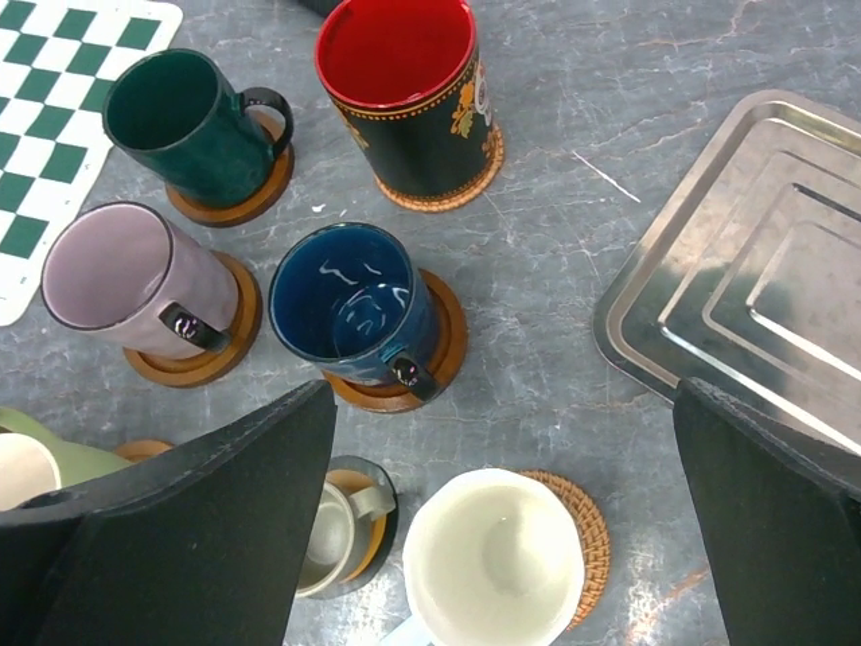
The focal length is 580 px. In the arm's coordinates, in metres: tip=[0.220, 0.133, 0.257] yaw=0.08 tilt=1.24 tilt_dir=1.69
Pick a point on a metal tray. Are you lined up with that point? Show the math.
Metal tray: pixel (846, 283)
Going straight down, the gripper lands at: (555, 479)
Gap right in the picture ≈ 0.206 m
Gap up in the picture ≈ 0.129 m
Picture right, in the arm's axes = (cos(yaw), sin(yaw)) = (cos(0.08), sin(0.08)) = (0.997, 0.080)
Picture up, in the arm's axes = (-sin(yaw), cos(yaw)) = (-0.080, 0.997)
Move = gap right × picture right + gap up × picture up = 0.206 × (0.997, 0.080) + 0.129 × (-0.080, 0.997) = (0.195, 0.145) m
New position = tip + move = (0.220, 0.133) + (0.195, 0.145) = (0.415, 0.278) m
Length of the move = √(0.195² + 0.145²) = 0.243 m
Lined up (within 0.02 m)? 0.243 ≥ 0.02, so no
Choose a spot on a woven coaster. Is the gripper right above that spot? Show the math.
Woven coaster: pixel (427, 205)
Going straight down, the gripper lands at: (555, 479)
Gap right in the picture ≈ -0.094 m
Gap up in the picture ≈ 0.208 m
Picture right, in the arm's axes = (cos(yaw), sin(yaw)) = (cos(0.08), sin(0.08)) = (0.997, 0.080)
Picture up, in the arm's axes = (-sin(yaw), cos(yaw)) = (-0.080, 0.997)
Move = gap right × picture right + gap up × picture up = -0.094 × (0.997, 0.080) + 0.208 × (-0.080, 0.997) = (-0.110, 0.200) m
New position = tip + move = (0.220, 0.133) + (-0.110, 0.200) = (0.110, 0.333) m
Length of the move = √((-0.110)² + 0.200²) = 0.228 m
Lined up (within 0.02 m)? 0.228 ≥ 0.02, so no
